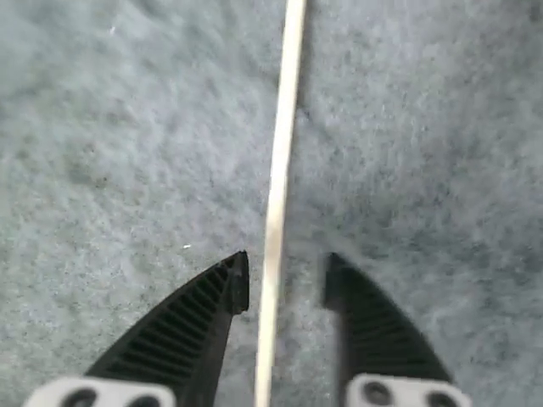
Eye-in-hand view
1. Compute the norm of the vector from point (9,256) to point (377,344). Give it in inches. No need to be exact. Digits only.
6
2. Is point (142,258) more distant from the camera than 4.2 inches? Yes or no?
yes
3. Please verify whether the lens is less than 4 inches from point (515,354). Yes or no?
no
